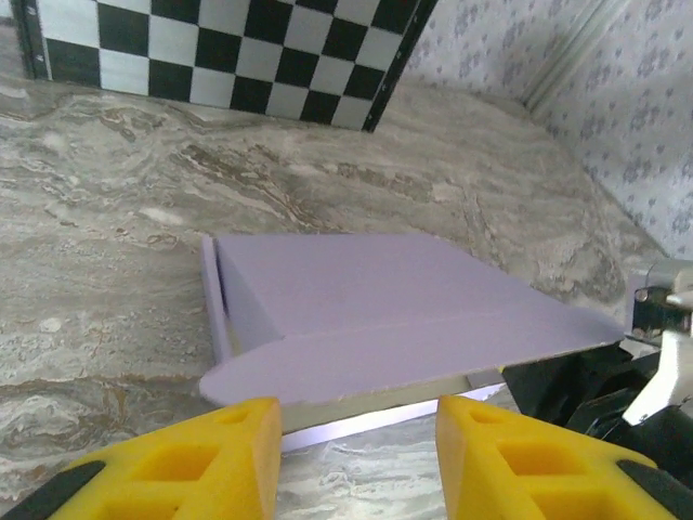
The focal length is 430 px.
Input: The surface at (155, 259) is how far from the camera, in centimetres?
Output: 31.0 centimetres
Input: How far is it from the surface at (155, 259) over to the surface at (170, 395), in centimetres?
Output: 10.5 centimetres
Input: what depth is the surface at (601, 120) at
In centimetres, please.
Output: 76.5 centimetres
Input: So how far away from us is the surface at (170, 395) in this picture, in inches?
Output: 10.1 inches
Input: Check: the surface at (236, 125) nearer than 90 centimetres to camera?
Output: Yes
